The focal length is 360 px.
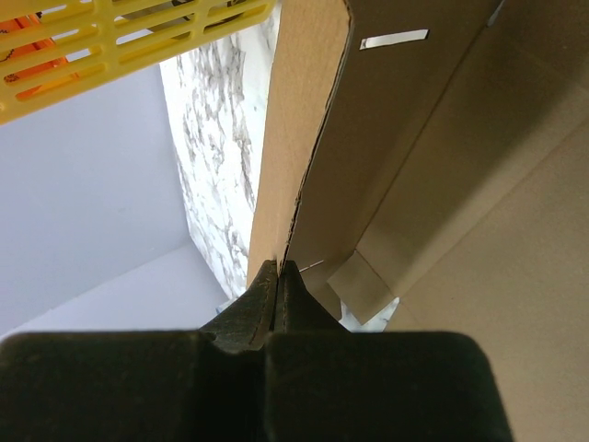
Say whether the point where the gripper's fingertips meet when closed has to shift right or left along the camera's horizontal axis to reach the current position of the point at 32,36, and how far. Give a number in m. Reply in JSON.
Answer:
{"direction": "left", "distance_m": 0.098}

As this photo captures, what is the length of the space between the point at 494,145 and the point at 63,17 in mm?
186

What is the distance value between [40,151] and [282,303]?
56.4 cm

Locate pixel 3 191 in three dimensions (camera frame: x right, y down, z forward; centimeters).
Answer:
(-42.9, -4.5, 52.1)

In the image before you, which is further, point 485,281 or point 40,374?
point 485,281

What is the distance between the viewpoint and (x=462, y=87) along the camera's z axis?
0.501 feet

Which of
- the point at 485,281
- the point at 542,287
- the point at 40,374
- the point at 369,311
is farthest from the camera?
the point at 369,311

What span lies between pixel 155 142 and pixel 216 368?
25.68 inches

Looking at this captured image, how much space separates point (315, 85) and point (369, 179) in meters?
0.083

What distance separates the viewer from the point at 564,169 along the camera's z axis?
0.443ft

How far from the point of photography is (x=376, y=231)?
0.250 m

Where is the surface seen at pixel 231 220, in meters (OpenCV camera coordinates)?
(-0.097, -0.004, 0.537)

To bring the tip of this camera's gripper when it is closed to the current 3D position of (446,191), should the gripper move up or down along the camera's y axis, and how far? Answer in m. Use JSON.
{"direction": "up", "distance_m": 0.036}

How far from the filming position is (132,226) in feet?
2.486

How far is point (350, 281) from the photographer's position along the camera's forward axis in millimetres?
286

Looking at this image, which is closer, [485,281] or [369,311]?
[485,281]

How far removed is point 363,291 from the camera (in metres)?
0.281

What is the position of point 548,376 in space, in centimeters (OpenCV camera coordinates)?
(12.6, 7.7, 17.9)

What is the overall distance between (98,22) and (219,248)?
55.3cm

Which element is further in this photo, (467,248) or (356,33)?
(467,248)

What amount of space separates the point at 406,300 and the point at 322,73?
0.194m

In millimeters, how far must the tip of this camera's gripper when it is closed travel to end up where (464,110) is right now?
105

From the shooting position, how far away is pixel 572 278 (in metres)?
0.149

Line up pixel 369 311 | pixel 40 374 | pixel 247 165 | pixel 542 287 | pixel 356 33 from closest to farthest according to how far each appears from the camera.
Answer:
pixel 40 374, pixel 356 33, pixel 542 287, pixel 369 311, pixel 247 165

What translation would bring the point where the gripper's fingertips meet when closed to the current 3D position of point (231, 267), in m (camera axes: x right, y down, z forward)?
(-0.116, 0.063, 0.524)

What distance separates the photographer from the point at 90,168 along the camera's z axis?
586mm

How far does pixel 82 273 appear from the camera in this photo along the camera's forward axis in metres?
0.767
